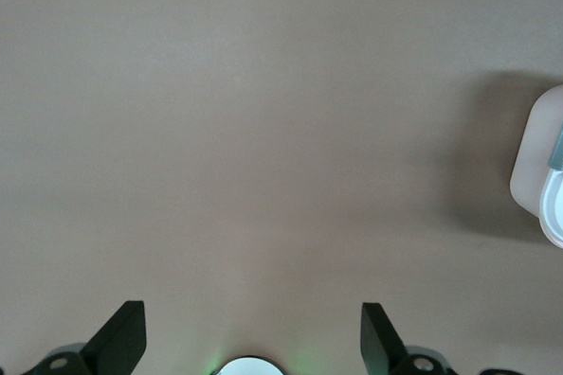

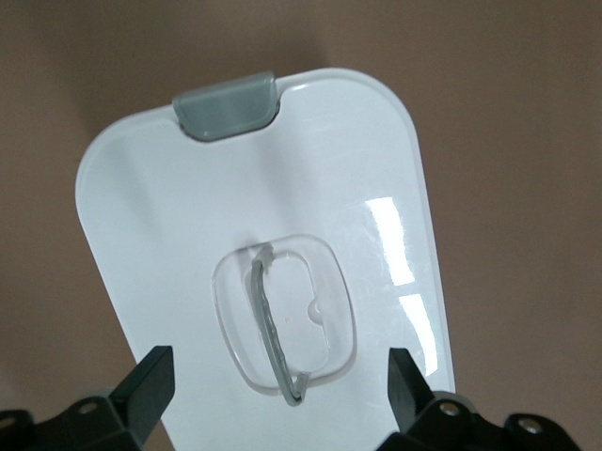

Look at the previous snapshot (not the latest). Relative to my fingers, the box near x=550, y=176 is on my right.
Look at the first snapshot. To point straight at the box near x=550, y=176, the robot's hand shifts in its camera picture up.
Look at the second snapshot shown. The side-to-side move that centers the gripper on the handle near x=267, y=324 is 1.6 centimetres to the left.
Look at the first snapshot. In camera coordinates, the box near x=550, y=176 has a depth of 44.0 centimetres.
